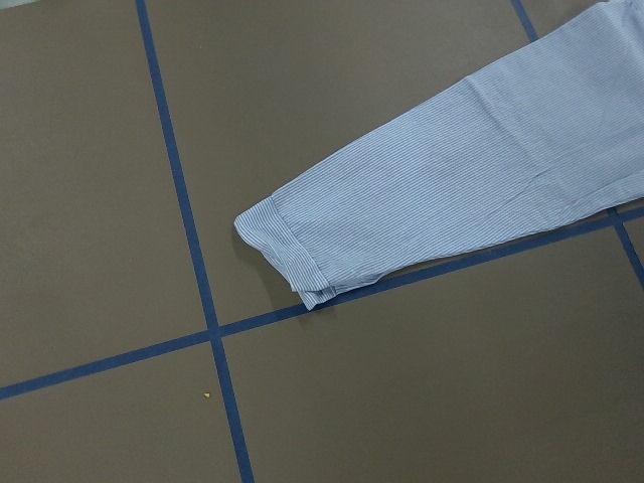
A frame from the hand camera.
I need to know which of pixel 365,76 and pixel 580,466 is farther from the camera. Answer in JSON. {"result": "pixel 365,76"}
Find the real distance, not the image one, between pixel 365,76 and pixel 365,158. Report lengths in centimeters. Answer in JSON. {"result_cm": 9.3}
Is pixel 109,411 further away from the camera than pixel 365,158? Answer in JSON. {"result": false}
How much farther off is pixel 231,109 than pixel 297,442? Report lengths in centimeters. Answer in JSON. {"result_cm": 7.6}
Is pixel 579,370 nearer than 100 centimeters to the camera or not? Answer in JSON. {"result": true}
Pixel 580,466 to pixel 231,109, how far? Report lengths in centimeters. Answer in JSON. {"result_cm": 46.0}
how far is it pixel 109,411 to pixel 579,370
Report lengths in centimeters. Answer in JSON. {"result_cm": 41.6}
